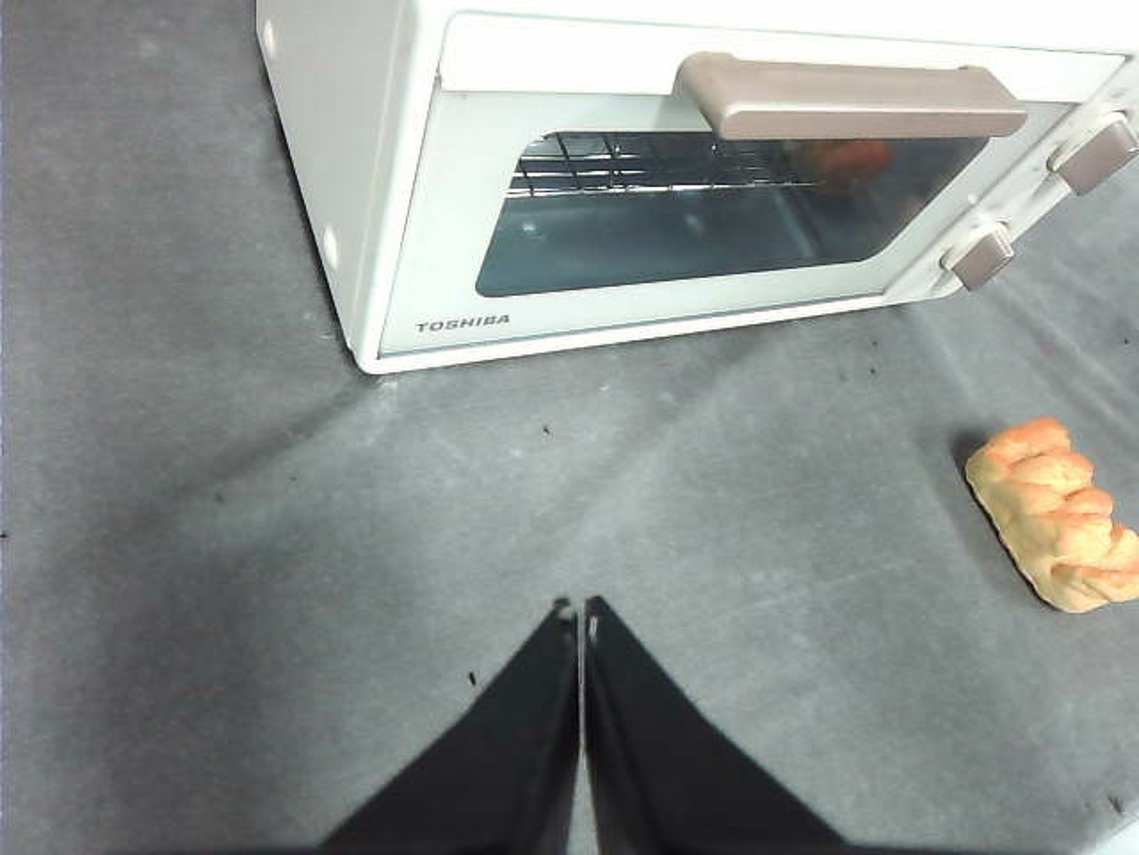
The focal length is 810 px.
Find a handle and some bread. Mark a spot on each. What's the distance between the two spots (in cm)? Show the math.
Handle: at (750, 98), depth ≈ 23.3 cm
Bread: at (1077, 556), depth ≈ 40.6 cm
Gap in the image plane ≈ 25.5 cm
Depth gap = 40.6 − 23.3 = 17.3 cm
Total distance = √(gap in the image plane² + depth gap²) = √(25.5² + 17.3²) = 30.8 cm
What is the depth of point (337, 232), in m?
0.322
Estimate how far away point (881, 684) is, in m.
0.383
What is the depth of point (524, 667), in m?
0.095
